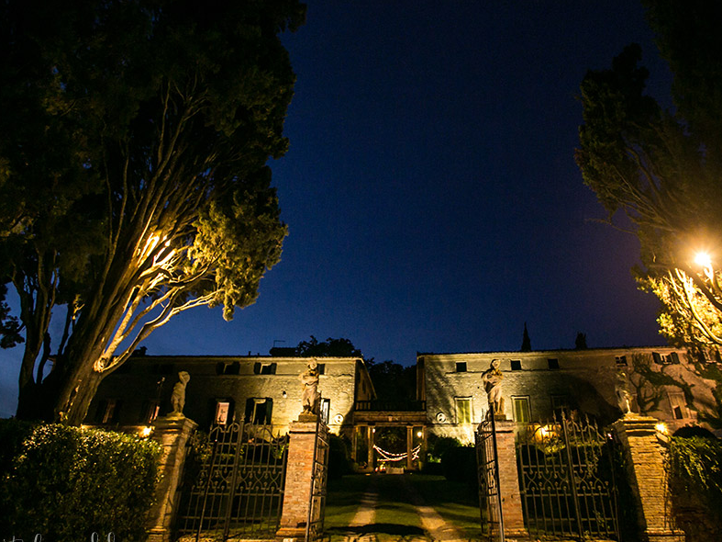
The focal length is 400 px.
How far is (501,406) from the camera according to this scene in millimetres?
8648

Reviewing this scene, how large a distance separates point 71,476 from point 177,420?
2.91 m

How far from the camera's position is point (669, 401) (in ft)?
75.2

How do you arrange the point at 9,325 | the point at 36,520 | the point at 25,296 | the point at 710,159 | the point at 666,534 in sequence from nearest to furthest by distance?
the point at 36,520 < the point at 666,534 < the point at 710,159 < the point at 25,296 < the point at 9,325

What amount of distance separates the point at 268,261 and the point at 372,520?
26.5 feet

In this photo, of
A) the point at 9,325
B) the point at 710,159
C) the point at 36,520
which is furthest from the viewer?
the point at 9,325

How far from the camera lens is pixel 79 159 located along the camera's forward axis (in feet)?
27.4

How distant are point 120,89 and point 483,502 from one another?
1125cm

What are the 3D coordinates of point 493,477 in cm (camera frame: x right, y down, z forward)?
(275, 427, 802)

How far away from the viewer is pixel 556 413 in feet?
81.1

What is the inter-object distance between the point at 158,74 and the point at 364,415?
2091 centimetres

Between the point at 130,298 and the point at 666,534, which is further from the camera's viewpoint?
the point at 130,298

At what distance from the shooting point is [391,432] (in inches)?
1368

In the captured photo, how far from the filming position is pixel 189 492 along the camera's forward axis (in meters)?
9.22

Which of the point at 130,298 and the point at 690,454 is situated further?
the point at 130,298

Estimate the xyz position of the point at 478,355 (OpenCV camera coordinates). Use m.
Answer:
(8.04, 5.72, 26.50)

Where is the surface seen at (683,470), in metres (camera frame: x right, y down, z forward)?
(6.23, 3.86, 7.17)

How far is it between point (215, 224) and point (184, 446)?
5.91m

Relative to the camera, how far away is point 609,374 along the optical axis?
2448cm

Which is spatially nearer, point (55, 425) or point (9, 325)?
point (55, 425)

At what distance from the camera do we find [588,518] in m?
7.30

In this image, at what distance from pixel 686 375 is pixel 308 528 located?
2645 centimetres

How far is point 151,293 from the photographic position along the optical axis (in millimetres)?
13146
